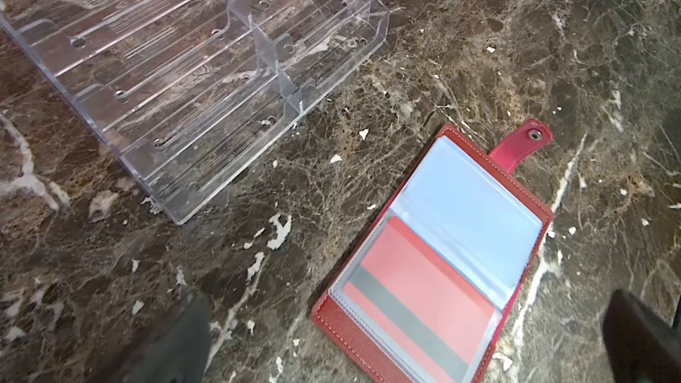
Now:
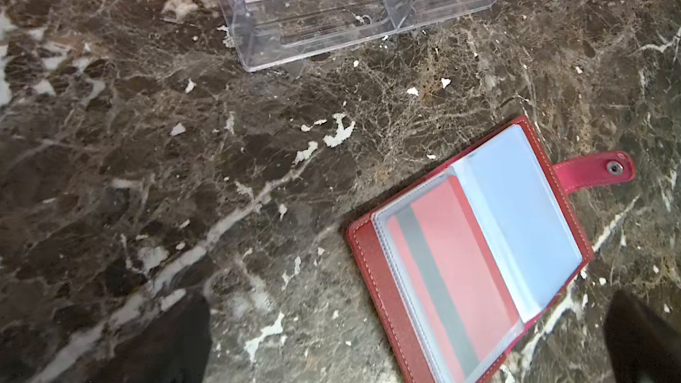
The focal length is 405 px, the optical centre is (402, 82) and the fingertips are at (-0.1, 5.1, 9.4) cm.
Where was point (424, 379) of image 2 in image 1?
out of view
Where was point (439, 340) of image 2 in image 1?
[425, 365]
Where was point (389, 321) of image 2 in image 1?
[374, 372]
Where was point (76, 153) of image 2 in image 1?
[60, 372]
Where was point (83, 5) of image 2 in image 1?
[21, 248]
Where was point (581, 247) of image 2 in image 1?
[539, 213]
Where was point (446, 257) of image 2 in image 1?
[409, 291]
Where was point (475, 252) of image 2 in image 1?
[434, 273]
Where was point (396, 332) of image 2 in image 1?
[384, 378]
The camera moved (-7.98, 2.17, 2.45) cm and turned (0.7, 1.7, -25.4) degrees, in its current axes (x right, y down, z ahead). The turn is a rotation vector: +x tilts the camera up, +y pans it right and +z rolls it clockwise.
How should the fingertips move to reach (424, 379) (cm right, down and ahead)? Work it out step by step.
In image 1: out of view, so can't triangulate
Depth ≈ 19.9 cm
Right of the camera ≈ 1.1 cm
Down from the camera ≈ 13.6 cm
From the fingertips = (right, down, depth) - fingertips = (1.1, 13.6, 19.9) - (-0.1, 5.1, 9.4) = (1.2, 8.5, 10.5) cm
Between the fingers? no
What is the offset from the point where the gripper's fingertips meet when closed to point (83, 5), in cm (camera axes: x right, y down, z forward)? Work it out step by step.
In image 1: (21, 248)
Lens distortion: small
Without the rotation = (21, 248) rotated by (-0.7, -1.7, 25.4) degrees = (-40, 70)
Parallax in x = -40 - 83 = -123 px
Pixels from centre = -40 - 402 = -442 px
Depth = (focal length * move right - pixels from centre * move ahead) / parallax = (405 * (-7.98) - (-442) * 2.45) / (-123) = (-3231.9 - (-1082.9)) / (-123) = -2149 / (-123) = 17.5 cm
Right of the camera ≈ -13.8 cm
Down from the camera ≈ -3.1 cm
From the fingertips = (right, down, depth) - fingertips = (-13.8, -3.1, 17.5) - (-0.1, 5.1, 9.4) = (-13.7, -8.2, 8.1) cm
Between the fingers? no
